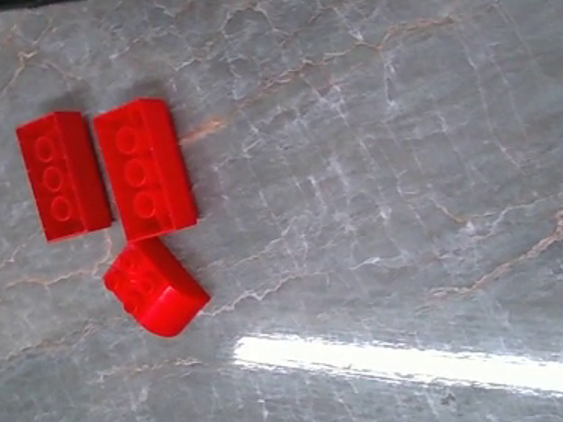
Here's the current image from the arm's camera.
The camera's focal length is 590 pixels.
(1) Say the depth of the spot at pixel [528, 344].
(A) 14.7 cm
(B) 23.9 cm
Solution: B
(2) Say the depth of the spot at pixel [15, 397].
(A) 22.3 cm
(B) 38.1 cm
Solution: B
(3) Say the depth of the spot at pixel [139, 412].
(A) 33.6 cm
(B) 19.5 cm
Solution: A
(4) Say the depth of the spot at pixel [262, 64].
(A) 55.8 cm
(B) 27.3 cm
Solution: B
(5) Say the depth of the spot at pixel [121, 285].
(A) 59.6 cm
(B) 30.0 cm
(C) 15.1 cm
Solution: B
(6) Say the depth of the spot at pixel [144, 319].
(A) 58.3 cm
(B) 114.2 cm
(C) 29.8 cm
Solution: C
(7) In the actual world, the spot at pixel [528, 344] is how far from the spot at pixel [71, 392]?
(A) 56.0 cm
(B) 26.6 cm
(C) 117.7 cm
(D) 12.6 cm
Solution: B
